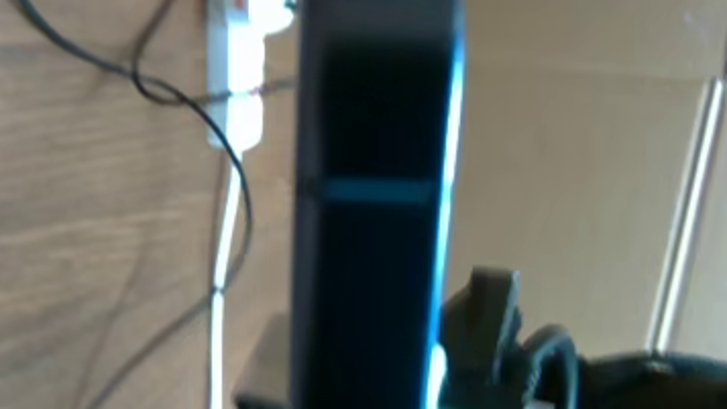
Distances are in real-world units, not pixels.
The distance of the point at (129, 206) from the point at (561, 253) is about 64 cm.
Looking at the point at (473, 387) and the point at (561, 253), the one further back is the point at (561, 253).
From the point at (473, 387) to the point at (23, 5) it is 35 cm.
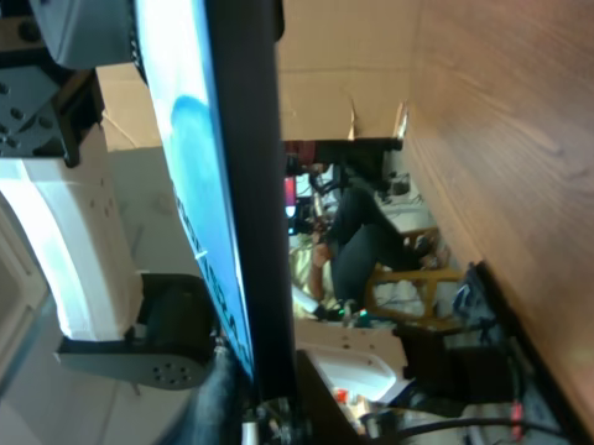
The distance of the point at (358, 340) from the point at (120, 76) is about 67 cm.
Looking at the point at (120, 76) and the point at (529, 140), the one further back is the point at (120, 76).
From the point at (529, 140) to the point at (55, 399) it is 301 cm.
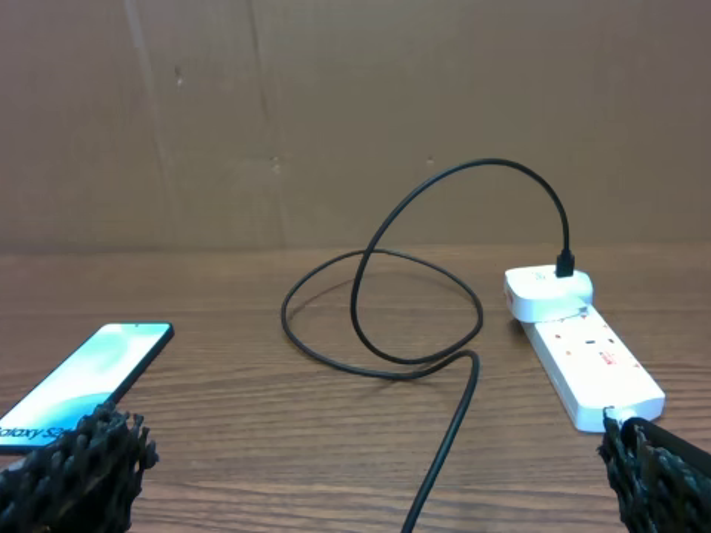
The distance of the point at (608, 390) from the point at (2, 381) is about 49 cm.
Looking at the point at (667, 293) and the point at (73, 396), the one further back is the point at (667, 293).
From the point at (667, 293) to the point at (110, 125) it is 67 cm.
